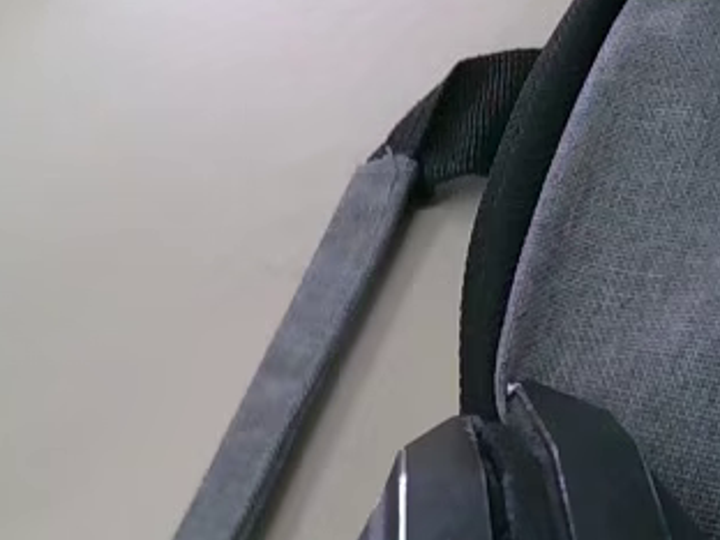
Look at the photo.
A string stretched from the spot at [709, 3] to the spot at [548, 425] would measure 71 millimetres.
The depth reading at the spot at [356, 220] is 169 millimetres.
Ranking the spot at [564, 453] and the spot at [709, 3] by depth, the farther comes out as the spot at [709, 3].
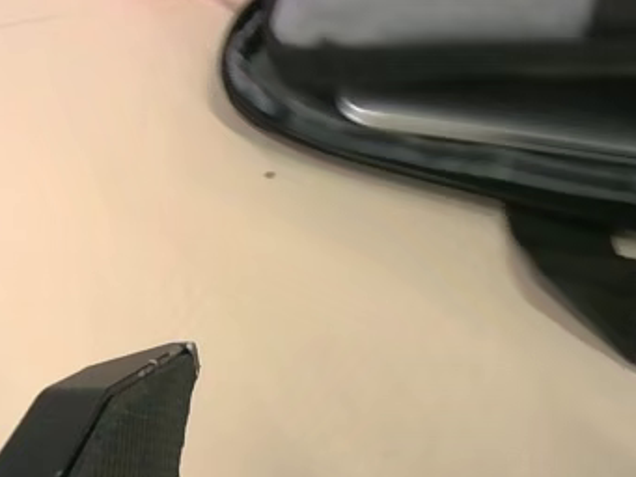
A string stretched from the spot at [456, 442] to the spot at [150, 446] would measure 90 millimetres.
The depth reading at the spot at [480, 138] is 216 millimetres.
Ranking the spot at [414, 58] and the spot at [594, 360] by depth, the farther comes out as the spot at [414, 58].
